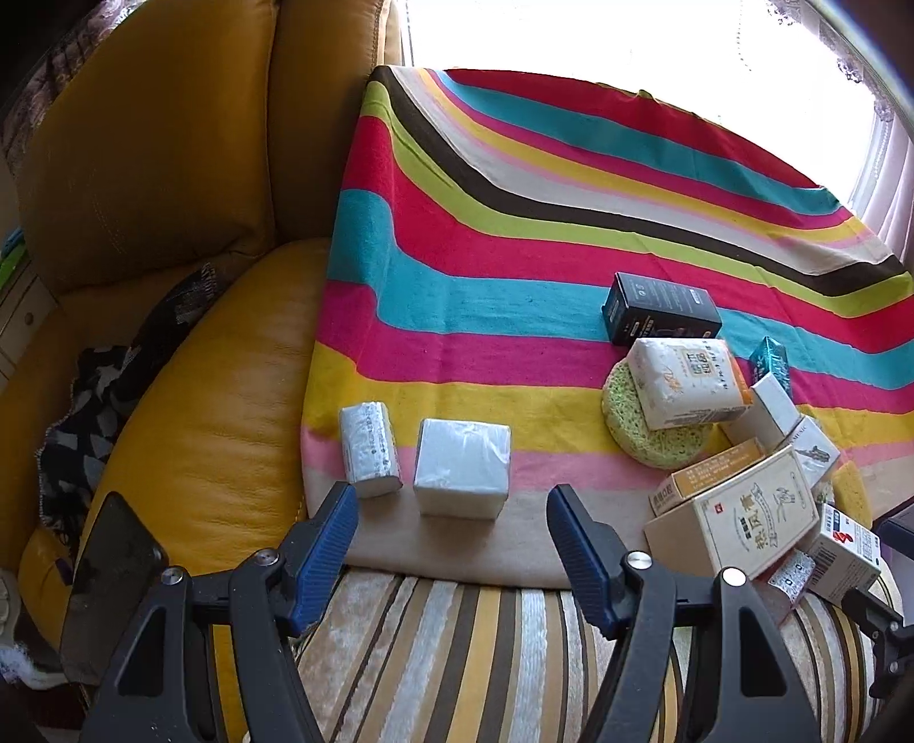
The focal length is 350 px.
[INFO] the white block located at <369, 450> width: 3cm.
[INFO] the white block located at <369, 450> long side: 5cm.
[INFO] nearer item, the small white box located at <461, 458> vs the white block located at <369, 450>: The small white box.
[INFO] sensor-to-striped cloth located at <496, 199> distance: 33cm.
